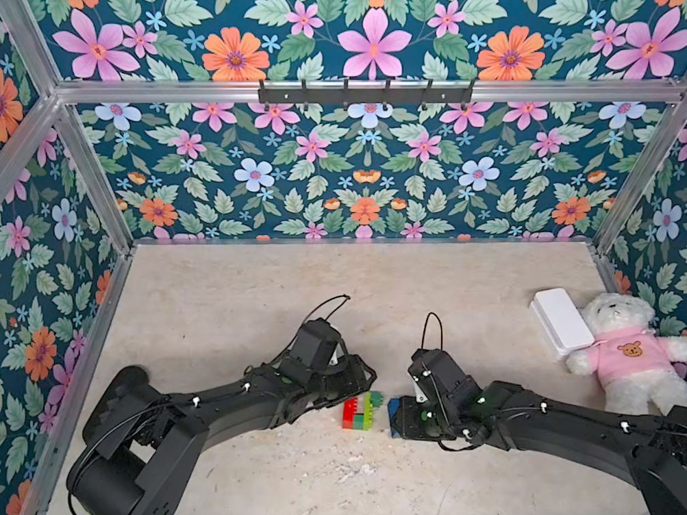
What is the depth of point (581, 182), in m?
1.138
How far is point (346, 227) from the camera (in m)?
1.234
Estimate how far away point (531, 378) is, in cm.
100.5
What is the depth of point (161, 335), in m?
1.067
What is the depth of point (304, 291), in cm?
114.0
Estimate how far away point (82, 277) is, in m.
1.096
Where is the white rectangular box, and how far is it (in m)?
(560, 322), 1.025 m
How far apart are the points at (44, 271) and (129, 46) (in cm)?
44.7
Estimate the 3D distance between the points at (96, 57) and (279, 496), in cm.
84.4
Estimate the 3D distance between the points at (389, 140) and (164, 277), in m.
0.592
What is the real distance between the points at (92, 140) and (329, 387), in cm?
72.4
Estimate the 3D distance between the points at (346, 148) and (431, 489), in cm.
69.3
